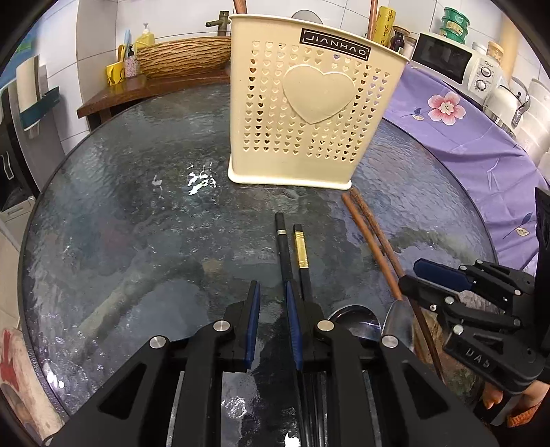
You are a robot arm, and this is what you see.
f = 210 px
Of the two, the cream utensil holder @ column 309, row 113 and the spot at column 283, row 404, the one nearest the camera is the spot at column 283, row 404.
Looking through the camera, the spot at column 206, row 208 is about 0.181 metres away.
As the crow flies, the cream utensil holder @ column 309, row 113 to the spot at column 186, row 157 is 0.155 metres.
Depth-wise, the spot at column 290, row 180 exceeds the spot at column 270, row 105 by 0.065 metres.
